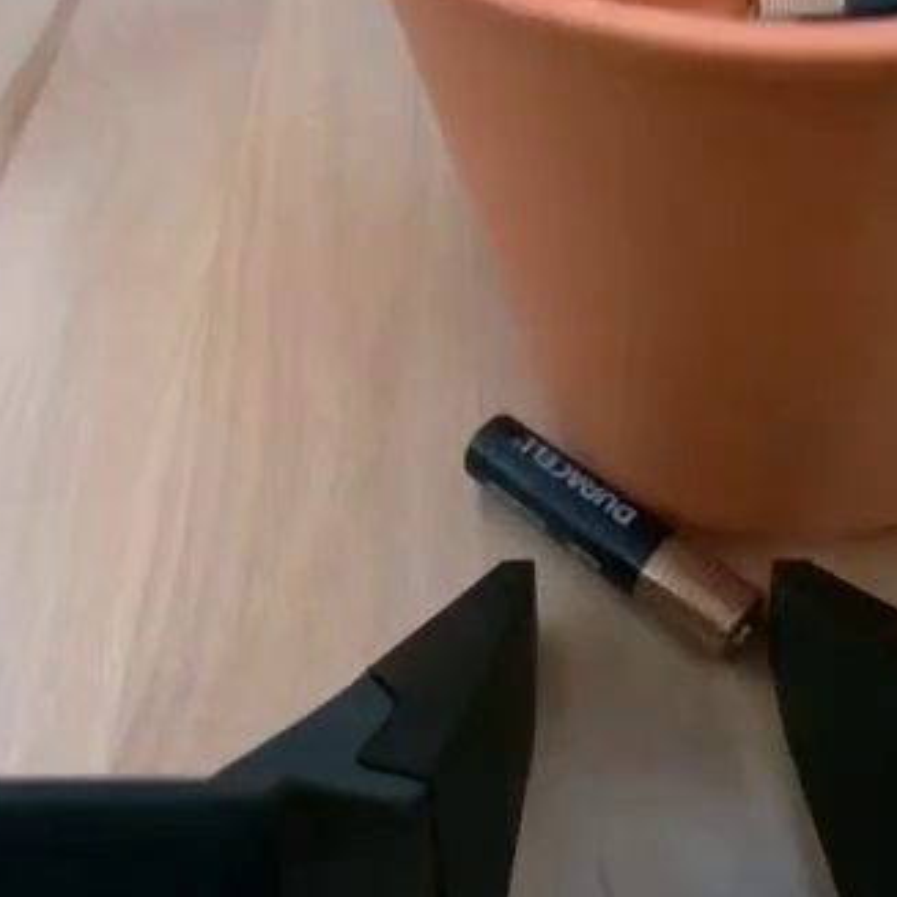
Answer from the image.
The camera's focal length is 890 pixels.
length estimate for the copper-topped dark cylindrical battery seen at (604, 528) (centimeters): 4
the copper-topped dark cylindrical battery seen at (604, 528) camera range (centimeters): 11
